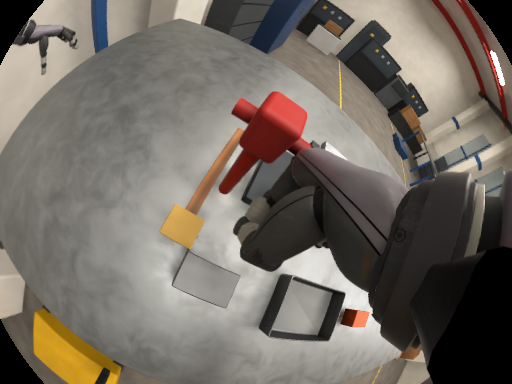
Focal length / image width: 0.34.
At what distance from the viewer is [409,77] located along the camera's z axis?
3656 millimetres

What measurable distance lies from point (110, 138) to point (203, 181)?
0.760ft

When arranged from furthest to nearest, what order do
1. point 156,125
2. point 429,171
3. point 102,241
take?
point 429,171 → point 156,125 → point 102,241

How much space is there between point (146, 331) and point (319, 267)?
0.393m

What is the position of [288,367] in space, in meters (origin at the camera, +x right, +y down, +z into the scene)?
(0.077, 0.415, 0.249)

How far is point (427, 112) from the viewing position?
13.751 ft

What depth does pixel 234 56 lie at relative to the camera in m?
0.498

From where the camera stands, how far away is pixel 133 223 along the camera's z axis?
24.1 cm

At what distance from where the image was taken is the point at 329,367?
11.02 inches

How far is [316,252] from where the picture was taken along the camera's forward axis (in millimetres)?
376

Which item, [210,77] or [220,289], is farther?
[210,77]

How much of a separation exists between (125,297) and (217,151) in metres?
0.338

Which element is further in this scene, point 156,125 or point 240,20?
point 240,20

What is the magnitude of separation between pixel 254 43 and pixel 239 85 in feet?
8.714

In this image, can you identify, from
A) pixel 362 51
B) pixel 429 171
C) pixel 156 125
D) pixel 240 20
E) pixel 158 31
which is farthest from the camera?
pixel 429 171

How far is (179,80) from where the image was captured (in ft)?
1.206

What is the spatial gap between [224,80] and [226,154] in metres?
0.273

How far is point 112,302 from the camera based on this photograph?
0.581ft

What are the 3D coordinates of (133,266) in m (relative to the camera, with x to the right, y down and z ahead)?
(-0.205, 0.125, 0.219)

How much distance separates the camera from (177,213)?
25.5 centimetres

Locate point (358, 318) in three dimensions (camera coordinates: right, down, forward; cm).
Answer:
(27.7, 34.1, 31.7)

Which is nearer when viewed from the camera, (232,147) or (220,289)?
(220,289)

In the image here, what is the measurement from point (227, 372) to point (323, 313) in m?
0.263
